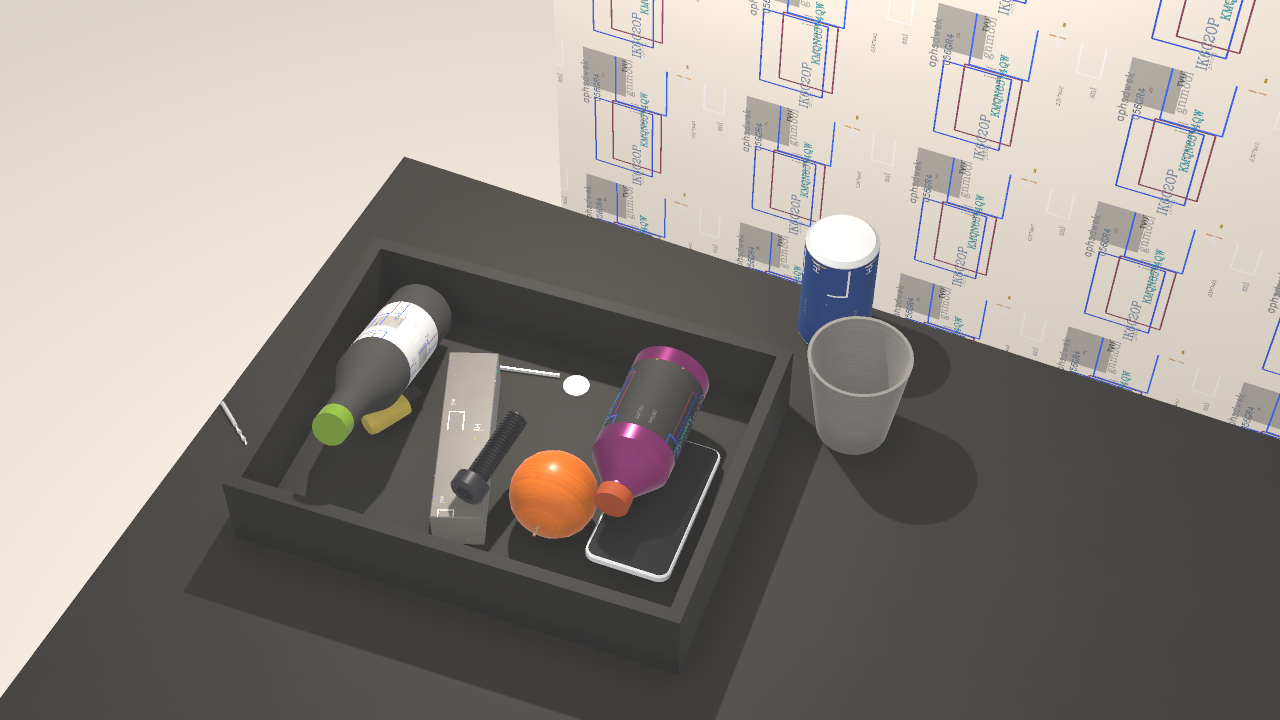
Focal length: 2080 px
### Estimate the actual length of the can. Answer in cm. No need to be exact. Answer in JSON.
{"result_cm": 9}

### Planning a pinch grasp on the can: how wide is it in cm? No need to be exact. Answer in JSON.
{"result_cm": 6}

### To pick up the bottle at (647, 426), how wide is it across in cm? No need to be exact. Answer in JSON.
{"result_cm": 7}

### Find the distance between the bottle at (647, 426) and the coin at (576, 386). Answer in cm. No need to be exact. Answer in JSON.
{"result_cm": 16}

